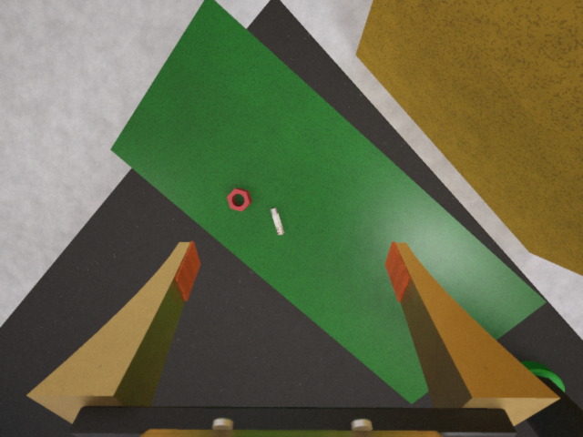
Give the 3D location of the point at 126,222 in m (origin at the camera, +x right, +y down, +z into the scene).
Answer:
(-0.287, 0.007, 0.466)

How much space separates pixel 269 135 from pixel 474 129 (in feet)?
2.40

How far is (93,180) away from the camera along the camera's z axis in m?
1.37

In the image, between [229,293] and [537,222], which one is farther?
[537,222]

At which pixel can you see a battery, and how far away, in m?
[277, 220], 0.425 m

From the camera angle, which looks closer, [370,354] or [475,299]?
[475,299]

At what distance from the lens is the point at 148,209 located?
0.46m

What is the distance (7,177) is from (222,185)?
1713 millimetres

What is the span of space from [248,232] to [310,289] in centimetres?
14.2

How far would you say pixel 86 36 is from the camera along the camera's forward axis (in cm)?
122.4

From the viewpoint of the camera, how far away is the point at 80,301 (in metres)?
0.51

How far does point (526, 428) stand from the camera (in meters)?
0.47

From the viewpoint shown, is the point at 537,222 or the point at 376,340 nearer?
the point at 376,340

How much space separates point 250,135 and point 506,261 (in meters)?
0.44

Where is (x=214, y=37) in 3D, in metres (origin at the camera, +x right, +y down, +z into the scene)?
(-0.112, -0.262, 0.388)

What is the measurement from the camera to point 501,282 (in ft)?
1.37

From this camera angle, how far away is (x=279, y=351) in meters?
0.49

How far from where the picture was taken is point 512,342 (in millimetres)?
436

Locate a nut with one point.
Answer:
(233, 202)
